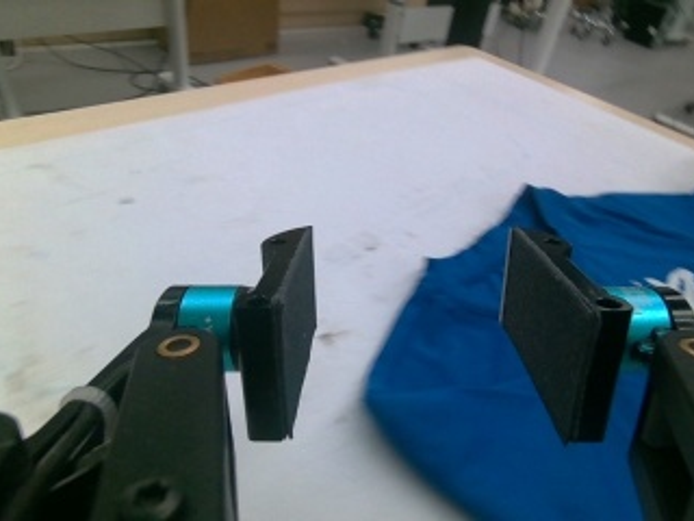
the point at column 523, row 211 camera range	327 mm
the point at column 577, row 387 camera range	76 mm
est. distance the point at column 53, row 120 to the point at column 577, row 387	394 mm
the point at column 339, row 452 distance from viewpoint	187 mm
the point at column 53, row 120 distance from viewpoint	351 mm
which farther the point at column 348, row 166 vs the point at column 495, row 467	The point at column 348, row 166
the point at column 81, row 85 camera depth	1840 mm
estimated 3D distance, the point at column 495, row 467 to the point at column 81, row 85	2114 mm
